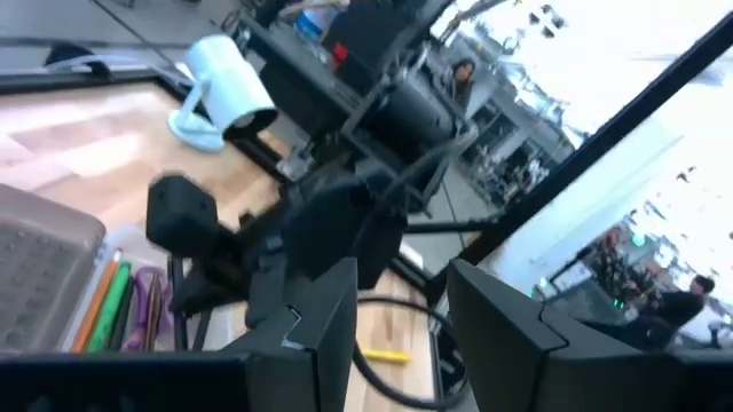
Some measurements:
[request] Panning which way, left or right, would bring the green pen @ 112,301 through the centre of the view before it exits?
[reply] Left
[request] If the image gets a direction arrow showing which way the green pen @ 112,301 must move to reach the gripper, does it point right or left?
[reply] Right
